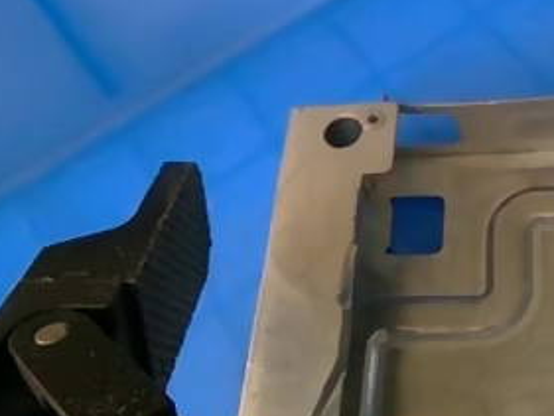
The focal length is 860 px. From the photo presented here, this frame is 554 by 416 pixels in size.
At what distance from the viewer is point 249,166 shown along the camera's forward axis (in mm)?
249

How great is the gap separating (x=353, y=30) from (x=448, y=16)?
0.098ft

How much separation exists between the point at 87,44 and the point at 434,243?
114mm

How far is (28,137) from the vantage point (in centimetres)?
26.4

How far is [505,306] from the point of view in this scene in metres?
0.198

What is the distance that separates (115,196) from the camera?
10.19 inches

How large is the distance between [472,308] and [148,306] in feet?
0.314

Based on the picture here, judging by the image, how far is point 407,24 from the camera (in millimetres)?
258

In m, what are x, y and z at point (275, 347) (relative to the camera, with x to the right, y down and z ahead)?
(0.000, 0.030, 0.190)

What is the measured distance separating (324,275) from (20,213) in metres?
0.112

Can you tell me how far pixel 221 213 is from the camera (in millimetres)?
243

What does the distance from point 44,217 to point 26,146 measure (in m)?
0.022

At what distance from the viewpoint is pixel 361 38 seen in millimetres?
260

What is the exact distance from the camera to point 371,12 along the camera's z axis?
265mm

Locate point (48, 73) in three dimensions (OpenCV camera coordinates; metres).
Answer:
(-0.063, -0.038, 0.252)

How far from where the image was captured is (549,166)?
21.2 centimetres

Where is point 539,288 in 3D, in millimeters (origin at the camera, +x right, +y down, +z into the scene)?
(62, 19, 198)
